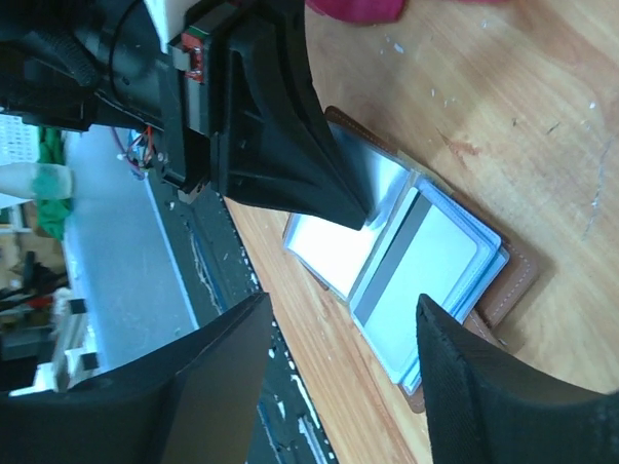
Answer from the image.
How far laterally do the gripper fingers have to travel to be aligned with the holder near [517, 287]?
0.080 metres right
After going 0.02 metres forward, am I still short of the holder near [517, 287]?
Yes
